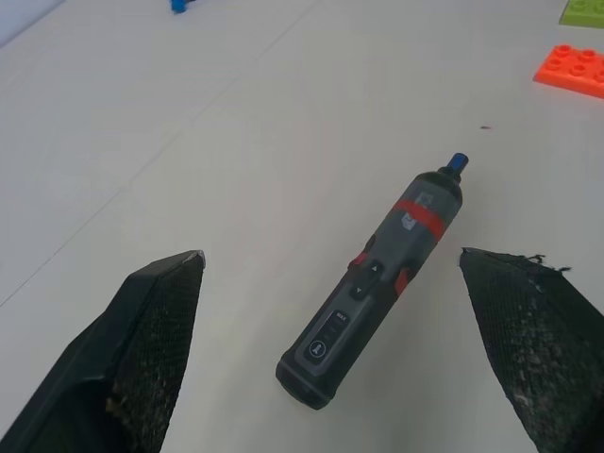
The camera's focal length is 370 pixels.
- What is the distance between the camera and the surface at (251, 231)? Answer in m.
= 0.258
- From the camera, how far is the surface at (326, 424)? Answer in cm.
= 17.7
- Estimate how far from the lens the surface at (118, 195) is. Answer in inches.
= 12.2
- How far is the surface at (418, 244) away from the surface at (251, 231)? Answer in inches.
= 4.6
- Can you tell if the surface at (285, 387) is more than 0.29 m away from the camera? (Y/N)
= N.
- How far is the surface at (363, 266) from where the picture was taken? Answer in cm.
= 18.6
